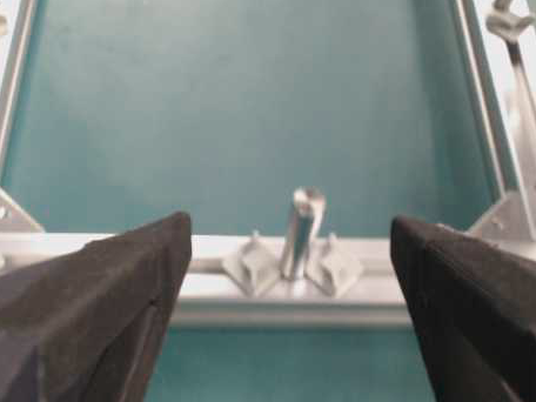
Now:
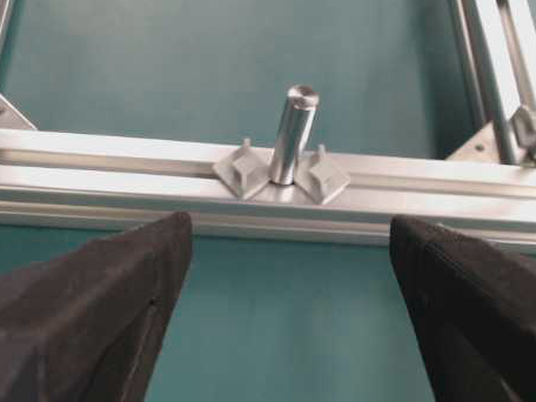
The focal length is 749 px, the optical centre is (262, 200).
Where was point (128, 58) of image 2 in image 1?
[136, 141]
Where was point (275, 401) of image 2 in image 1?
out of view
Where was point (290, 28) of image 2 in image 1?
[299, 99]
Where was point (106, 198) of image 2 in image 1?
hidden
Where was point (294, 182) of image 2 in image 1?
[306, 275]
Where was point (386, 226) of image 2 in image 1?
[403, 313]
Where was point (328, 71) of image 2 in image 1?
[339, 142]
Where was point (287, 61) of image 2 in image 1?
[297, 135]
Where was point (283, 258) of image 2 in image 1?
[299, 349]
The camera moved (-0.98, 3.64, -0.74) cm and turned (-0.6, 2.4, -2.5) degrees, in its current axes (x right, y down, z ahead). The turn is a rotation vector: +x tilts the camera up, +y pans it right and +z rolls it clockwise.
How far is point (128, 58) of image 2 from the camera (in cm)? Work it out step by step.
In image 1: (136, 141)
Lens distortion: small
Without the rotation = (136, 141) rotated by (0.6, -2.4, 2.5) degrees = (106, 126)
Parallax in y = 126 − 58 = 68 px
Pixels from centre = 126 − 200 = -74 px
Depth = (focal length × move down − pixels from centre × move ahead) / parallax = (749 × 3.64 − (-74) × (-0.74)) / 68 = (2726.36 − 54.76) / 68 = 2671.6 / 68 = 39.3 cm
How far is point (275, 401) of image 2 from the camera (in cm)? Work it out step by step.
In image 1: out of view, so can't triangulate
Estimated depth ≈ 30.0 cm
